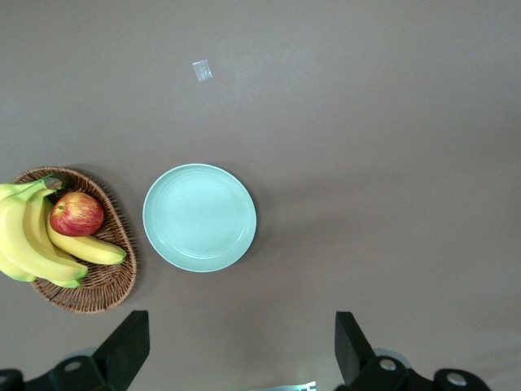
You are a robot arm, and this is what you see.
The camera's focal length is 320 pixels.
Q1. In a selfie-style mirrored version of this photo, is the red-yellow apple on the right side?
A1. Yes.

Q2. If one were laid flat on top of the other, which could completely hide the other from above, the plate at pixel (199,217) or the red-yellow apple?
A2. The plate.

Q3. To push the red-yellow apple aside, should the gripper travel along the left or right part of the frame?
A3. Left.

